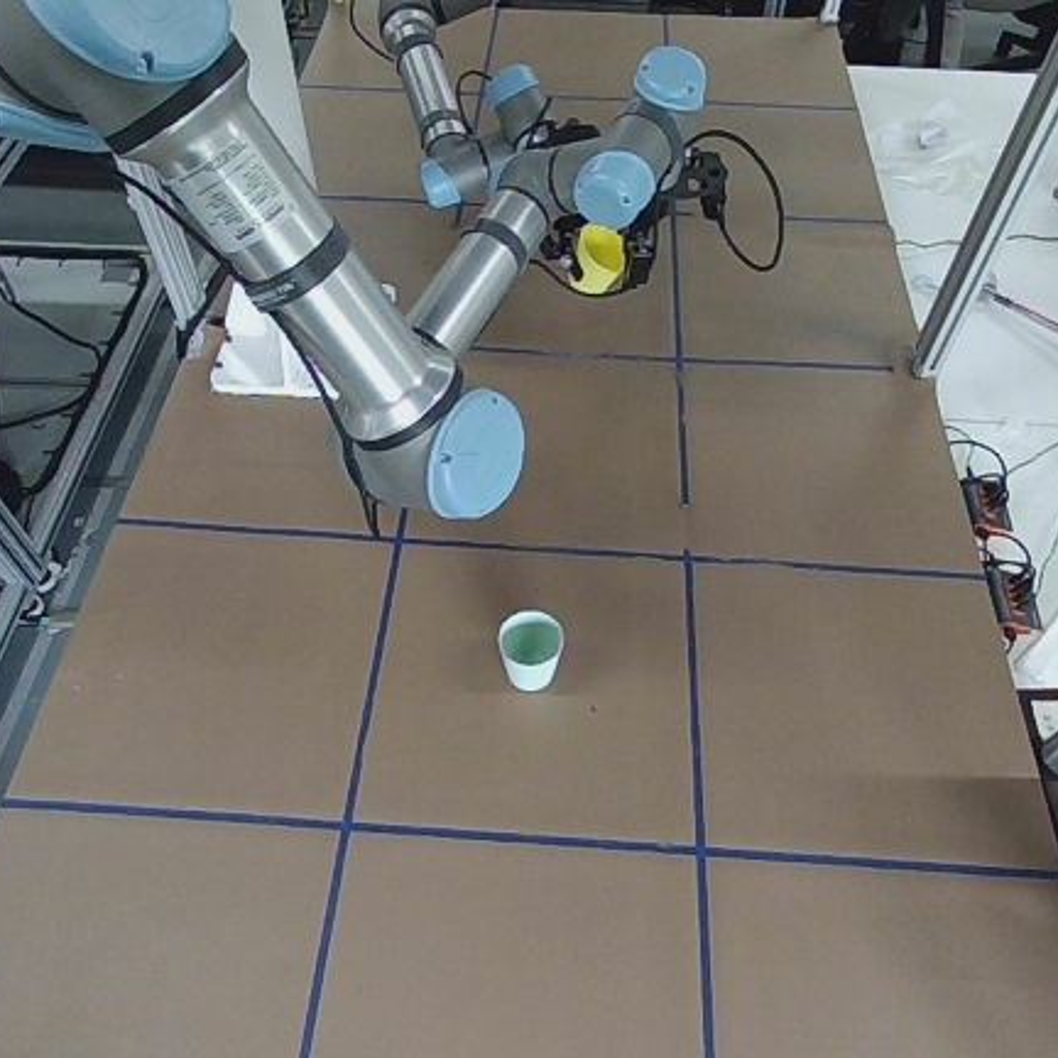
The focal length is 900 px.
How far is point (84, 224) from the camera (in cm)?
304.1
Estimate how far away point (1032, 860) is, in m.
1.000
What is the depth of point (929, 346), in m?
1.387
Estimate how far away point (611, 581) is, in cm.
121.6
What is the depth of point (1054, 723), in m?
1.111
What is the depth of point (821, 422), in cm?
139.1
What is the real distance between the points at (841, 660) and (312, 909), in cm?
70.4
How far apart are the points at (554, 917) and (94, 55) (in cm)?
85.0
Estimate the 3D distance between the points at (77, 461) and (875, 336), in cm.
190.9
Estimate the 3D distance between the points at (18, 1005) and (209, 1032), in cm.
20.1
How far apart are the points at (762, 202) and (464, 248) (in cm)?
95.6
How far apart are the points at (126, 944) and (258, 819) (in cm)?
17.8
